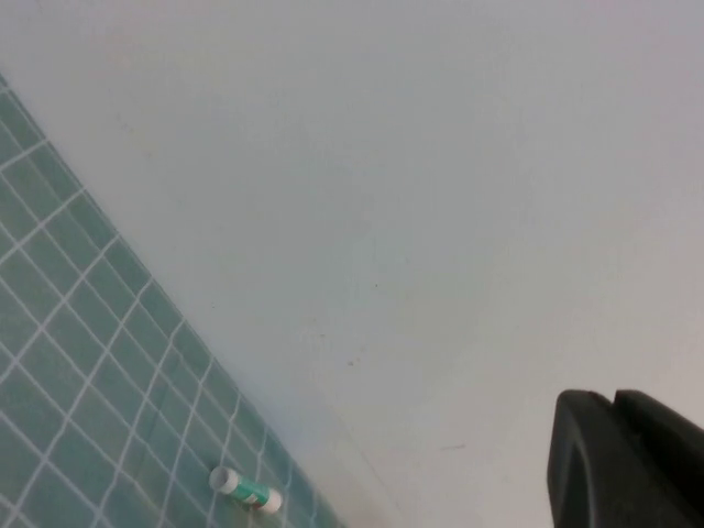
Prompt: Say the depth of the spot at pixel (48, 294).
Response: Roughly 45.8cm.

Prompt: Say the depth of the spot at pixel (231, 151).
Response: Roughly 56.3cm.

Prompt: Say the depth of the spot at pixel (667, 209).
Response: Roughly 59.3cm.

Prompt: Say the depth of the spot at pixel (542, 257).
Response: Roughly 61.1cm.

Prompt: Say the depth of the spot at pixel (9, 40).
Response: Roughly 52.0cm.

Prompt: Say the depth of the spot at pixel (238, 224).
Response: Roughly 59.2cm.

